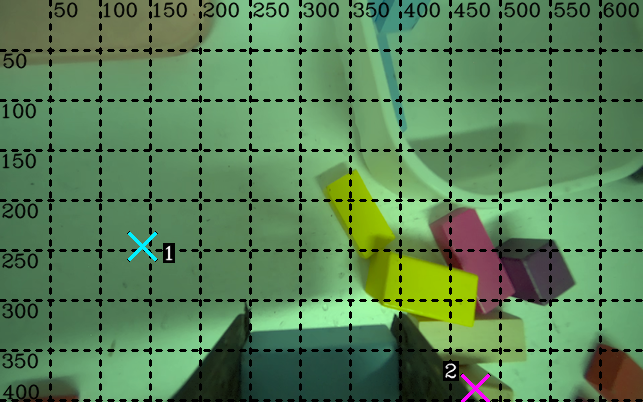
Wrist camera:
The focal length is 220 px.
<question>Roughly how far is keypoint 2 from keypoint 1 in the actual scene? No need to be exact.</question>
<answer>21 centimetres</answer>
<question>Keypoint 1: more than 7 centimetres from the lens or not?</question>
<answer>Yes</answer>
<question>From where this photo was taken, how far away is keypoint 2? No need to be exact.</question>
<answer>12 centimetres</answer>
